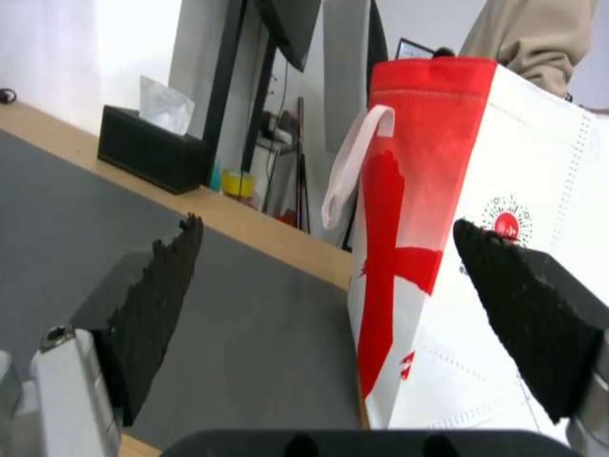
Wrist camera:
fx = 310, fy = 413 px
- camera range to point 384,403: 31.1 cm.
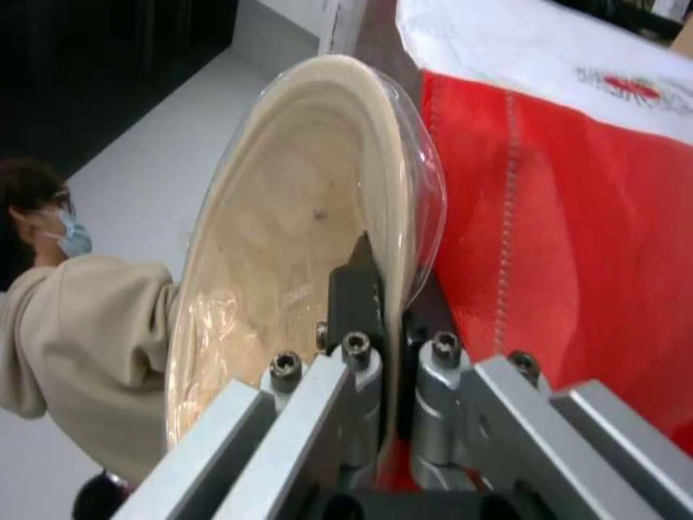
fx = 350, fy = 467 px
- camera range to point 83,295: 65.3 cm.
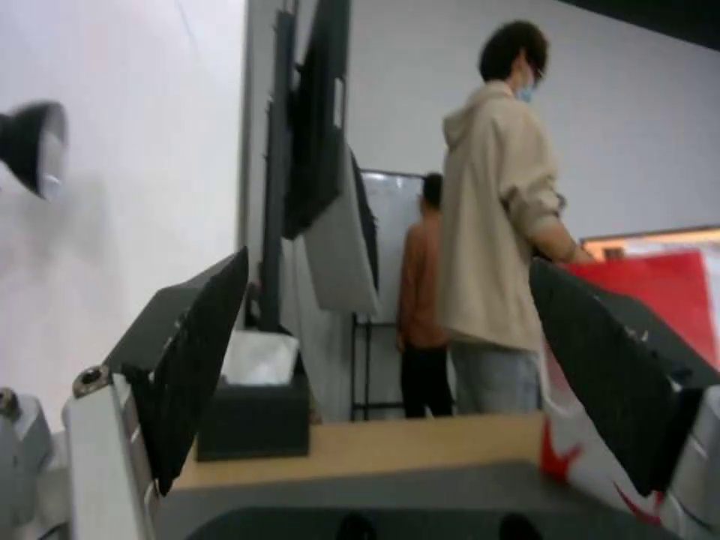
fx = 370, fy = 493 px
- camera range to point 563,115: 368.8 cm.
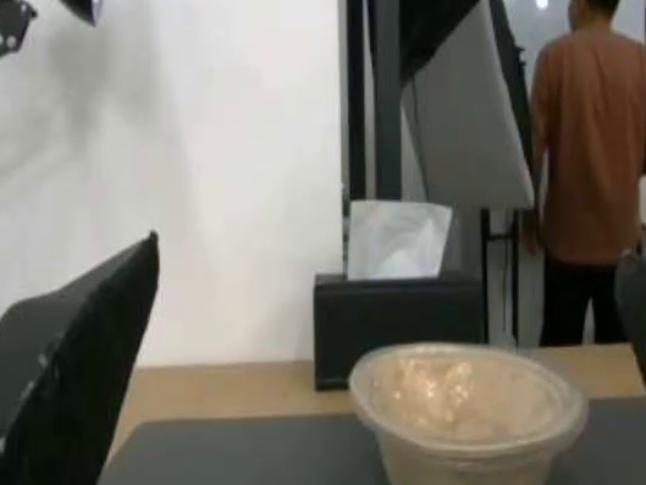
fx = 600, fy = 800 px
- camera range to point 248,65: 84.3 cm.
